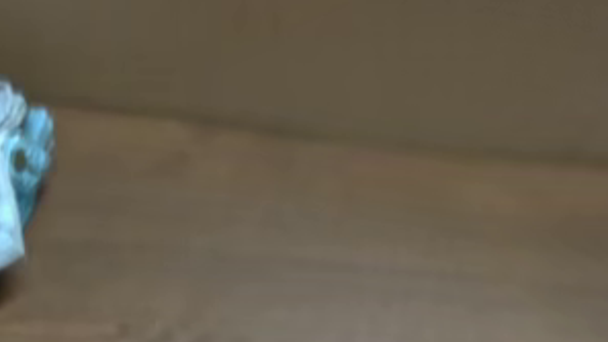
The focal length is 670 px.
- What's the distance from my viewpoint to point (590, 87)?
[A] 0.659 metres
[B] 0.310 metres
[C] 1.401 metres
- A
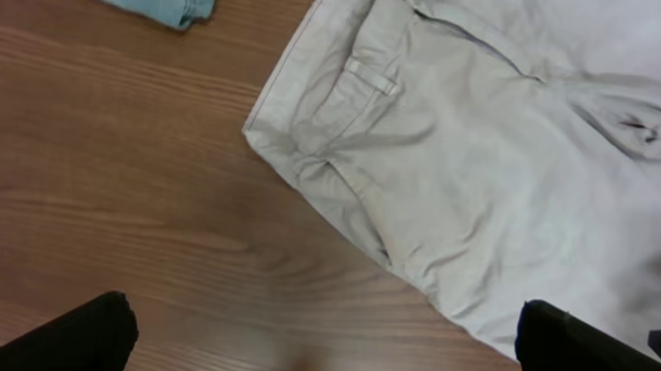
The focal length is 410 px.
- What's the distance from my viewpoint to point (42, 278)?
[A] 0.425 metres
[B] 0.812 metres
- A
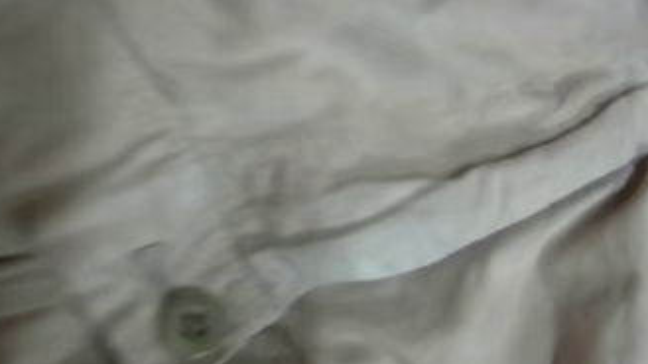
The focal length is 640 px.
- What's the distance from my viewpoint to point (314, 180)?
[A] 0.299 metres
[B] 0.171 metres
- B
